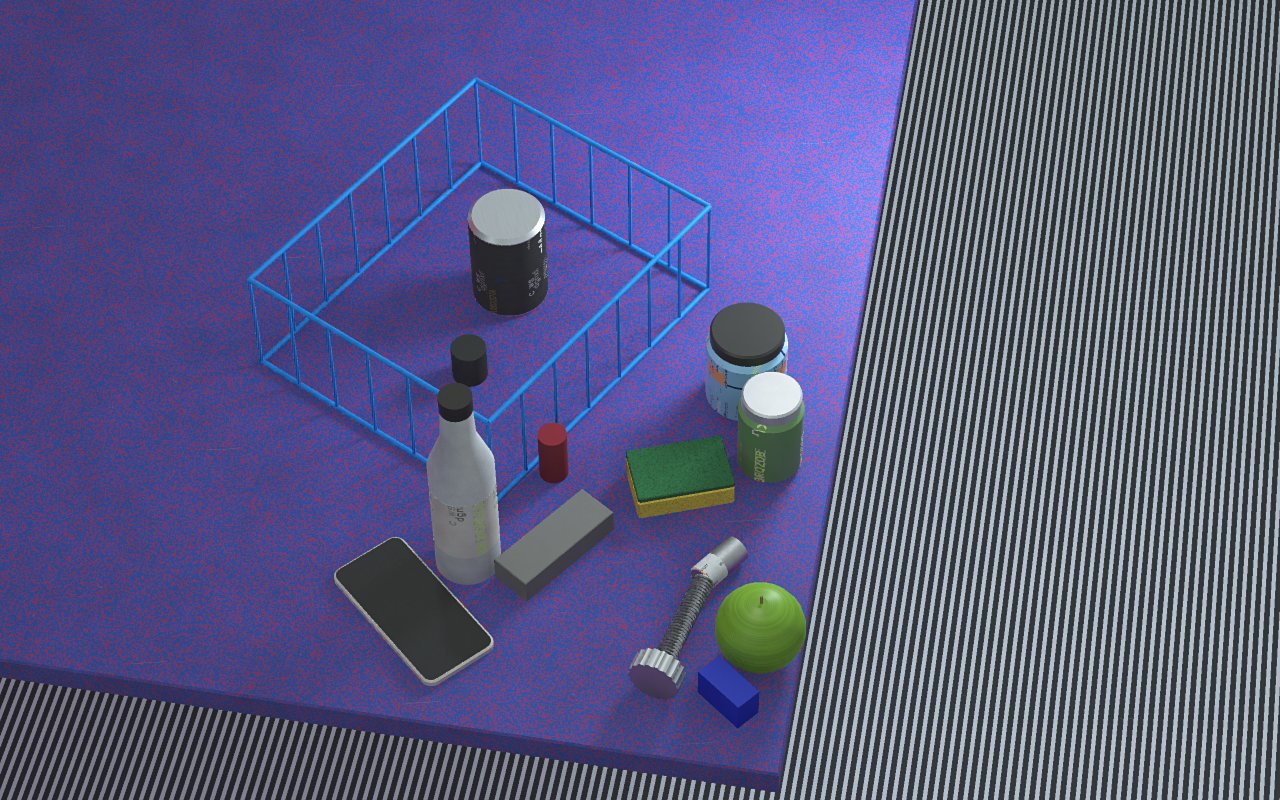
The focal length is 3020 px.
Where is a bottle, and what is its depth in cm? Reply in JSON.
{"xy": [462, 492], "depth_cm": 263.9}
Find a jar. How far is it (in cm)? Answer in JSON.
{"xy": [770, 427], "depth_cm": 275.2}
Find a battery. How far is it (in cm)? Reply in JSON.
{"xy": [721, 560], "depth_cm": 272.7}
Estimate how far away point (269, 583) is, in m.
2.75
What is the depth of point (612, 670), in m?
2.68
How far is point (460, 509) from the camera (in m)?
2.66
